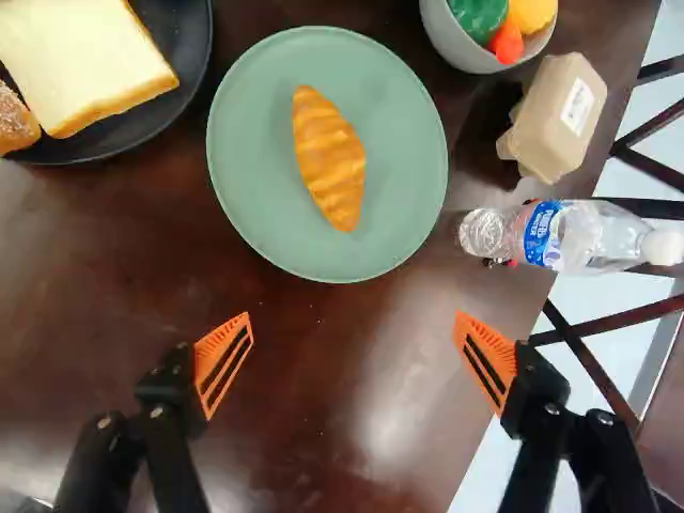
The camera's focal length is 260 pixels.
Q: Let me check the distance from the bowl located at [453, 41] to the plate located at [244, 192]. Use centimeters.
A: I'd say 26.5 centimeters.
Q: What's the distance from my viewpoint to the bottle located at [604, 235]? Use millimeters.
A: The camera is 197 millimeters from the bottle located at [604, 235].
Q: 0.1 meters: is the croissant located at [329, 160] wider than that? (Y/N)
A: N.
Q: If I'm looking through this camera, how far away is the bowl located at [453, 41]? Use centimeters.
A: Maybe 25.8 centimeters.
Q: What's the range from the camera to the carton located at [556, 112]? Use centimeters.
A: That's 28.5 centimeters.
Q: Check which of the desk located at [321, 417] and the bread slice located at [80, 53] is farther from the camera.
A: That would be the desk.
